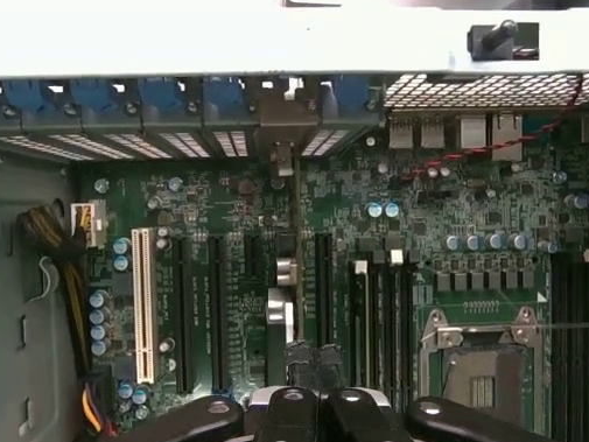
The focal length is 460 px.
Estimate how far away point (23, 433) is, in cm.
20.4
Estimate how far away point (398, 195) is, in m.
0.271
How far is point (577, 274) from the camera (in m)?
0.276
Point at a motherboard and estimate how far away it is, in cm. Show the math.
Location: (384, 266)
Opposite edges: (88, 270), (550, 274)
Size in the image = sqrt((550 - 88)^2 + (274 - 270)^2) = 462 px
Real size: about 27.5 cm
Depth = focal length * real size / size in the image = 460 * 27.5 / 462 = 27.4 cm
